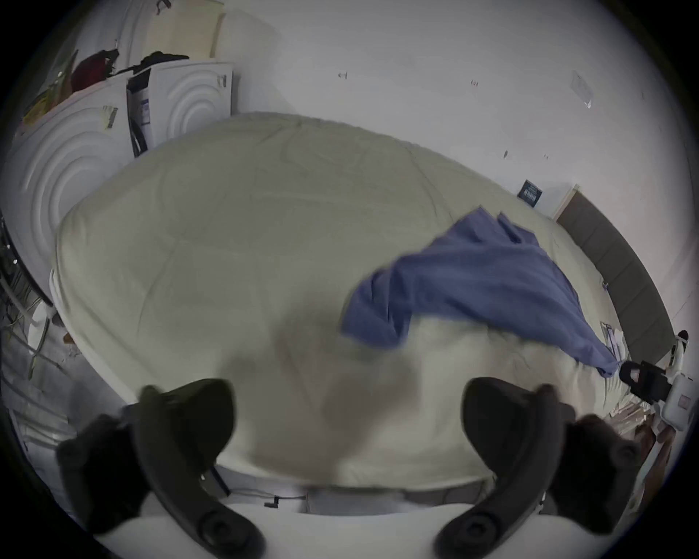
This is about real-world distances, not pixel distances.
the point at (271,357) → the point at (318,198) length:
0.273 m
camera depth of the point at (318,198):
0.344 m
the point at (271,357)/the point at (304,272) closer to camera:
The point at (271,357)
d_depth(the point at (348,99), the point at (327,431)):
0.618 m
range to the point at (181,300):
0.191 m
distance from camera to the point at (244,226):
0.275 m
